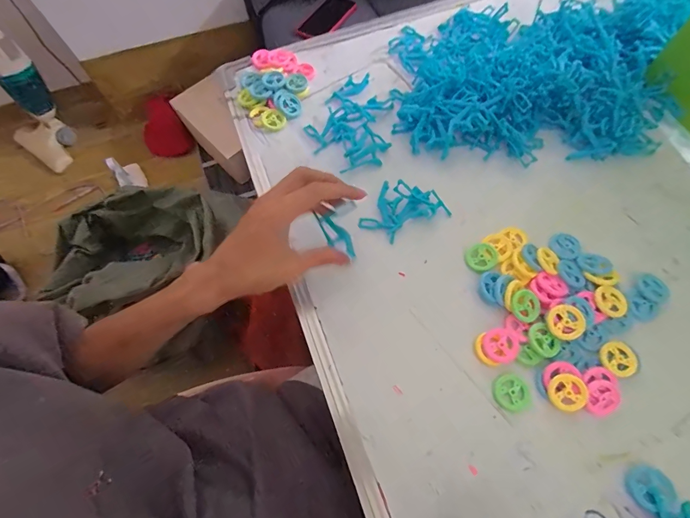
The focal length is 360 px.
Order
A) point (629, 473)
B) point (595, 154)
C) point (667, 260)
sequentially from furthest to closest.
point (595, 154), point (667, 260), point (629, 473)

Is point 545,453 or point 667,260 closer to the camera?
point 545,453

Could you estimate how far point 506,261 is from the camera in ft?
1.154

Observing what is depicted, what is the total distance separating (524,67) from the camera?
40.8 centimetres

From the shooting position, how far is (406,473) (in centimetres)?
29.2

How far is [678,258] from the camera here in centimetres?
35.6

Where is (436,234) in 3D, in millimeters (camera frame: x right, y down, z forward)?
(96, -25, 374)

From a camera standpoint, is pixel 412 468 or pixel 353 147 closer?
pixel 412 468

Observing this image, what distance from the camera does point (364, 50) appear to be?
0.487 meters

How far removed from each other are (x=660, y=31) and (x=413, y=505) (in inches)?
22.59

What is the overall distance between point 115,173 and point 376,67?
93.1 cm

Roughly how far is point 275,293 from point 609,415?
0.997 ft

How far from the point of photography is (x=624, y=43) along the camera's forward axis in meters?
0.430

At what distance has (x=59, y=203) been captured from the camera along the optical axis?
111.4 cm

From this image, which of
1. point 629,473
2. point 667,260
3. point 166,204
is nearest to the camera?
point 629,473

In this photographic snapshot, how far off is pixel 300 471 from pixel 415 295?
7.37 inches

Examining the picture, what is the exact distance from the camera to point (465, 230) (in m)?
0.375

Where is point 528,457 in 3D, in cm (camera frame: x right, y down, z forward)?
(15.0, 16.2, 29.2)

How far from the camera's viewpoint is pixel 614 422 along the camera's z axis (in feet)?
0.971

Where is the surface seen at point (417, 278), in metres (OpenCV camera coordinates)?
(0.072, 0.019, 0.356)

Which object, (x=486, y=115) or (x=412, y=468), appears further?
(x=486, y=115)

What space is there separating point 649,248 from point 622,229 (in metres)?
0.031

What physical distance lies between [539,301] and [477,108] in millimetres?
219
